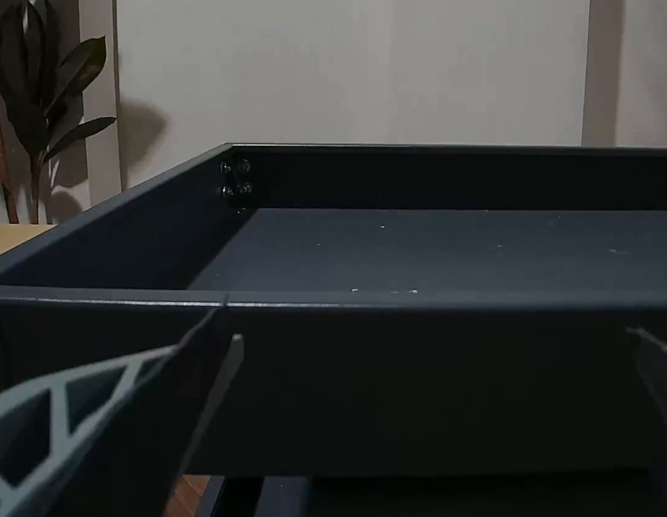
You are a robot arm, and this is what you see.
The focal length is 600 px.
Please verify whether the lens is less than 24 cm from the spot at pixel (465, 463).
Yes.
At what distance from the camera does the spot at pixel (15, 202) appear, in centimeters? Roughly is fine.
164 cm.
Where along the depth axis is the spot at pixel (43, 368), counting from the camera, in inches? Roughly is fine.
8 in.
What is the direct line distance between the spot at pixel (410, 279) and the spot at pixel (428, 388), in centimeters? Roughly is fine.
19 cm.
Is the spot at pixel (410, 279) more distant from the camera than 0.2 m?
Yes.
